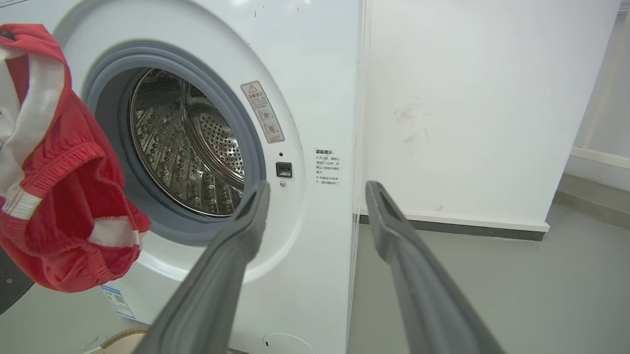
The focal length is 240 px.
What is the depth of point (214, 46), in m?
0.295
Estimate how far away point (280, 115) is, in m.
0.313
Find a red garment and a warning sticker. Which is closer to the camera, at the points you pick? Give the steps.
Red garment: at (73, 225), depth ≈ 24.1 cm
Warning sticker: at (252, 89), depth ≈ 30.8 cm
Depths: 24.1 < 30.8
Closer to the camera: red garment
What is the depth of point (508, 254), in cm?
82.3
